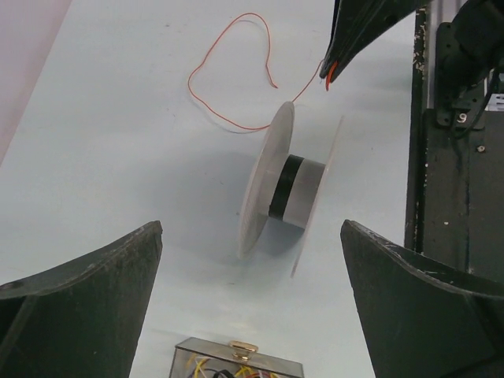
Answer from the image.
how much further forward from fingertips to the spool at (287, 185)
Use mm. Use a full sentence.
The remaining forward travel before the fingers are even with the spool at (287, 185) is 140 millimetres.
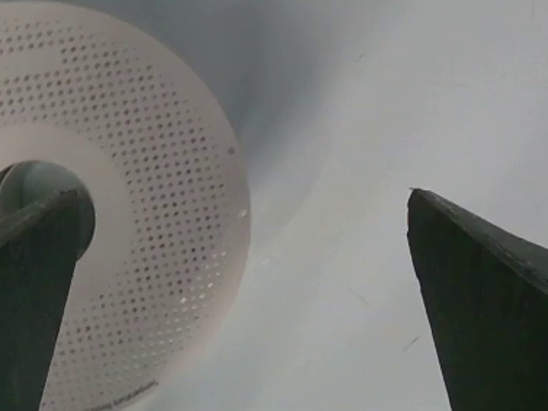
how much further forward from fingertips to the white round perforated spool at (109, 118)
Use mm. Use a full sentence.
The remaining forward travel before the fingers are even with the white round perforated spool at (109, 118) is 88 millimetres.
